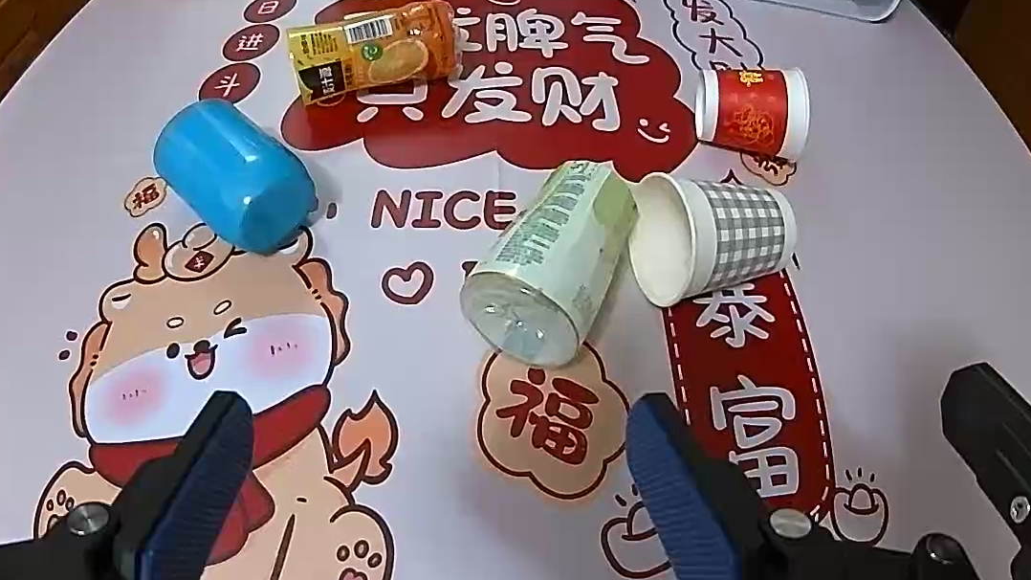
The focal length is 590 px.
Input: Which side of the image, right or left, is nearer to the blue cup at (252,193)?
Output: Left
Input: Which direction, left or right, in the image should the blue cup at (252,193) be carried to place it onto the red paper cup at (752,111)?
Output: Right
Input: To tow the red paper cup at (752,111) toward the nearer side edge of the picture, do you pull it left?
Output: No
